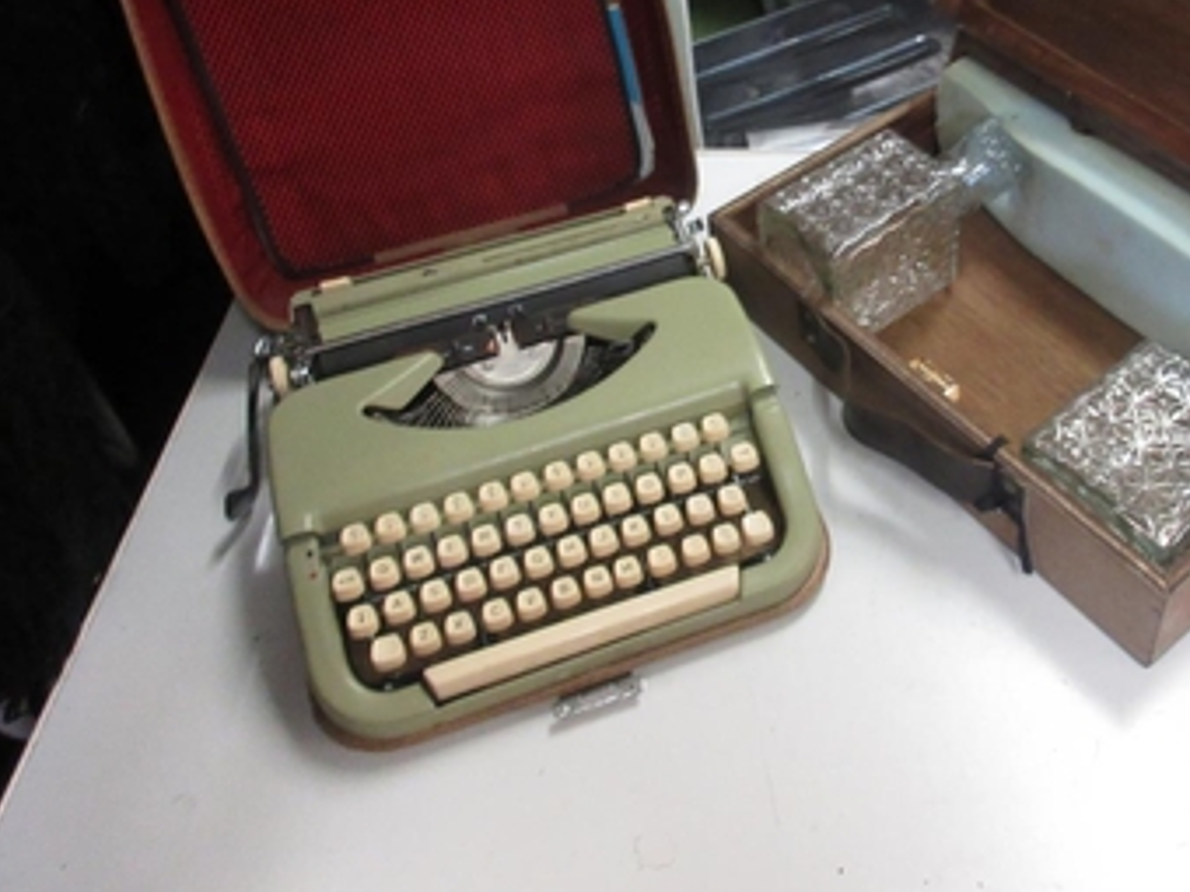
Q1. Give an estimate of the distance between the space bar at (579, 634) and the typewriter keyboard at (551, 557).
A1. 40 mm

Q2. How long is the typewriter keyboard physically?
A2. 211 mm

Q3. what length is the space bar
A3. 152 mm

